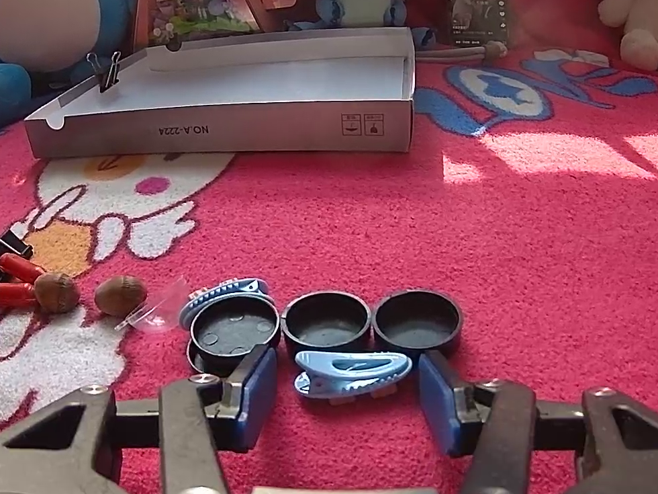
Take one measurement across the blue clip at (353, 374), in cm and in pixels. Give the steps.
Actual size ≈ 1.5 cm
Edges: (353, 352), (353, 396)
Apparent size = 396 - 352 = 44 px
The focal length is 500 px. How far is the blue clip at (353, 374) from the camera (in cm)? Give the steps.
Depth = focal length * actual size / apparent size = 500 * 1.5 / 44 = 17.0 cm
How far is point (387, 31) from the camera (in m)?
0.479
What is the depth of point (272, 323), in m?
0.186
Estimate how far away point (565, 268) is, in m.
0.210
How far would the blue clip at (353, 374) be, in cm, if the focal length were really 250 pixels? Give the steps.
Depth = focal length * actual size / apparent size = 250 * 1.5 / 44 = 8.5 cm
